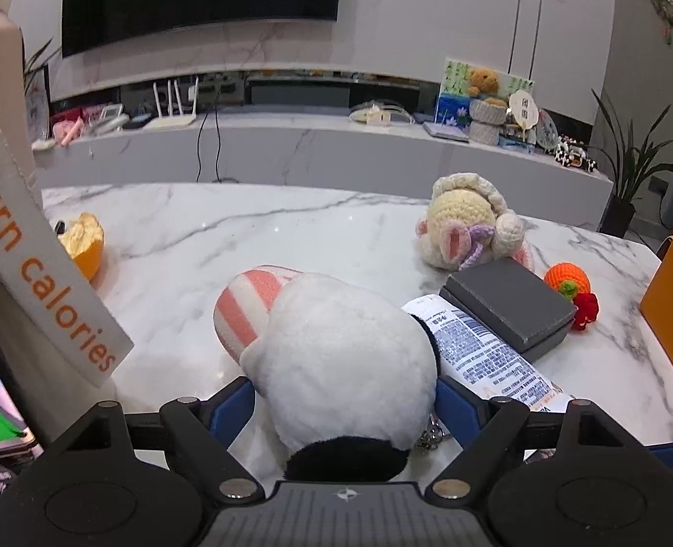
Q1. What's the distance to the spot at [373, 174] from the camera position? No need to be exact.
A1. About 122 centimeters from the camera.

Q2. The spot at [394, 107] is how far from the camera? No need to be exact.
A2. I'd say 134 centimeters.

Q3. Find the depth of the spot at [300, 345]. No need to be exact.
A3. It's about 12 centimeters away.

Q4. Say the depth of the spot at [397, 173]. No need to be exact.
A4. 122 centimeters.

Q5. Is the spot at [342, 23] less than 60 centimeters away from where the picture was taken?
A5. Nope

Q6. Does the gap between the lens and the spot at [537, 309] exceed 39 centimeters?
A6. Nope

